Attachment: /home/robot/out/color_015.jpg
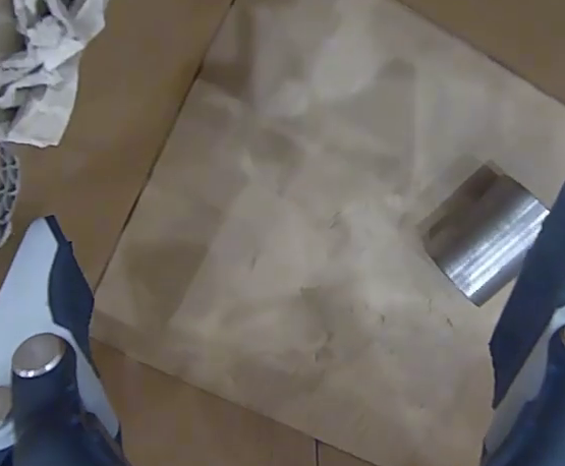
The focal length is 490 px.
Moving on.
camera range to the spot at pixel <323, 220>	25.2 centimetres.
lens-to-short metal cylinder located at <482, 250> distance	21.7 centimetres.
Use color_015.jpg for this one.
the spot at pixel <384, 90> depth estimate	22.8 centimetres.
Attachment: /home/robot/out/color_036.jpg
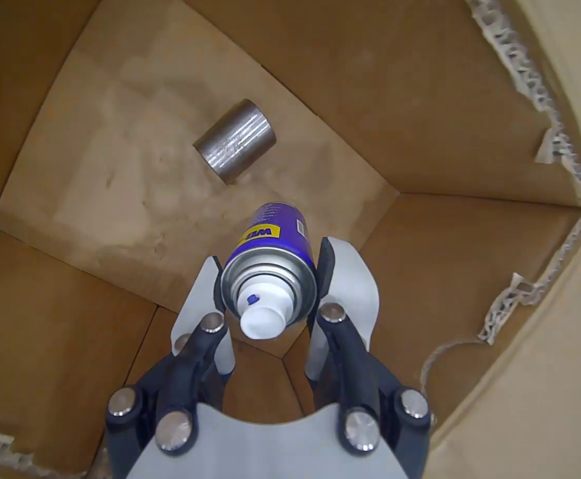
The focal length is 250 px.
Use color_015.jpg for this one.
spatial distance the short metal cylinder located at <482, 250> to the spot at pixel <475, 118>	6.6 centimetres.
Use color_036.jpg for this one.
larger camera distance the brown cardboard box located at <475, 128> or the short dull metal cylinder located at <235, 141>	The short dull metal cylinder.
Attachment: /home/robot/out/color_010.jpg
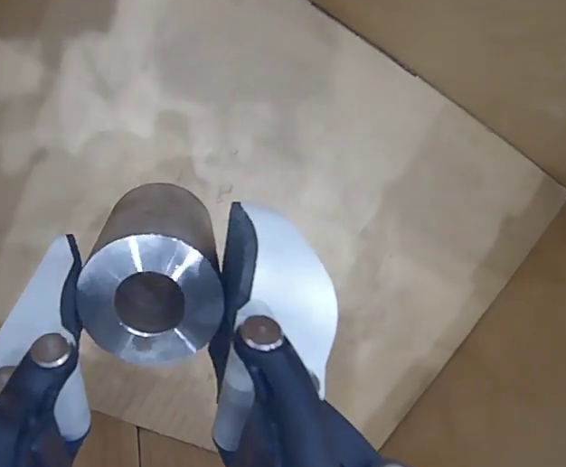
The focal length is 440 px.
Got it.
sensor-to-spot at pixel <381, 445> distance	29.5 centimetres.
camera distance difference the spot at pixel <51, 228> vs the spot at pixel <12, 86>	2.4 centimetres.
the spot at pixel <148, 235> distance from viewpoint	9.1 centimetres.
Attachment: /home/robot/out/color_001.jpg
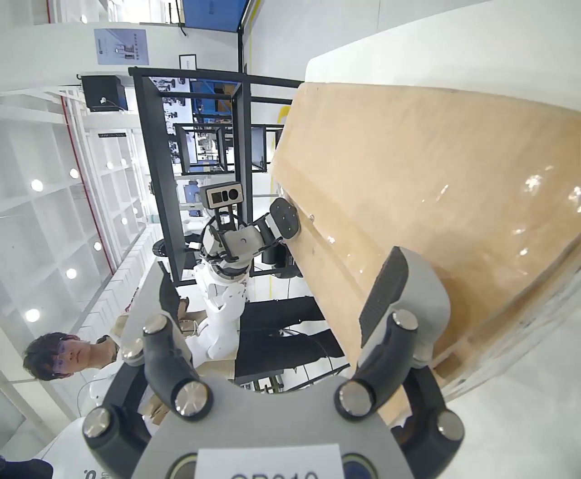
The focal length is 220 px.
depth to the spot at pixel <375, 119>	15.6 centimetres.
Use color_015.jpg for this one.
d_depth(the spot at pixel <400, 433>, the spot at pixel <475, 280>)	7.1 centimetres.
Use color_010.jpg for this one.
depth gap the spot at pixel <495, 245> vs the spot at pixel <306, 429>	20.0 centimetres.
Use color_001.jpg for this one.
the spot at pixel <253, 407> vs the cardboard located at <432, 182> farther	The cardboard located at <432, 182>.
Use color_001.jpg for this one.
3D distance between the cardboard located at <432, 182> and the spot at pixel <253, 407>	13.3 centimetres.
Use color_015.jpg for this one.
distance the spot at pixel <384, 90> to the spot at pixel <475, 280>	9.8 centimetres.
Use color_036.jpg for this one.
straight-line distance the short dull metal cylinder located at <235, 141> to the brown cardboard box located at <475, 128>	14.7 centimetres.
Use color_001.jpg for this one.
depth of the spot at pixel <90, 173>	419.4 centimetres.
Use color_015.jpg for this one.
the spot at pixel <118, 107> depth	15.7 centimetres.
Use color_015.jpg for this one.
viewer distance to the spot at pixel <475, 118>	23.1 centimetres.
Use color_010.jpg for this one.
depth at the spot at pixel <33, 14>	15.4 centimetres.
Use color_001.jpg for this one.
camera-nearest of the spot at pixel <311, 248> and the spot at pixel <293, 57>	The spot at pixel <311, 248>.
